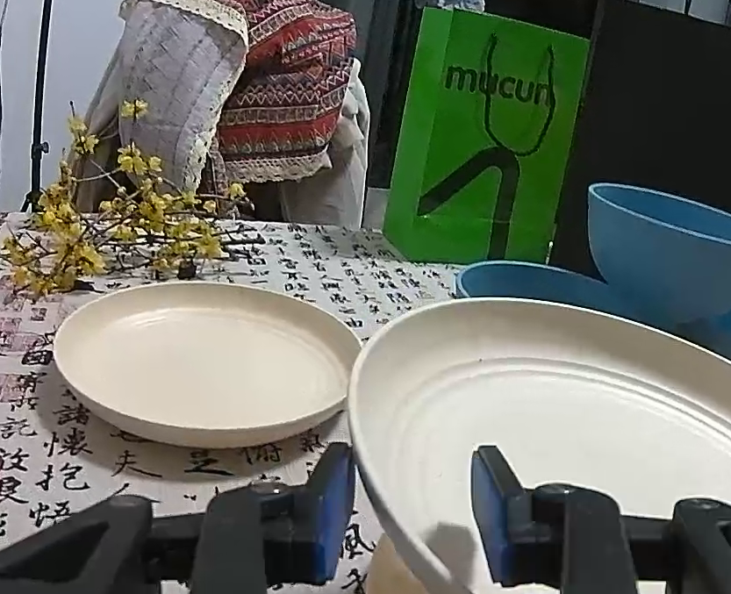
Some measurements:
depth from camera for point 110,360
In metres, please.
0.408 metres
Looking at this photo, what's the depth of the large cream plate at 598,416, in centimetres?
22.8 centimetres
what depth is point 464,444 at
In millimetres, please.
194 millimetres
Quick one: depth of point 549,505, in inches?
4.2 inches
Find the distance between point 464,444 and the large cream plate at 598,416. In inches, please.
2.6 inches
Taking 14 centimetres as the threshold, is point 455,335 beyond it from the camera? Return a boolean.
true
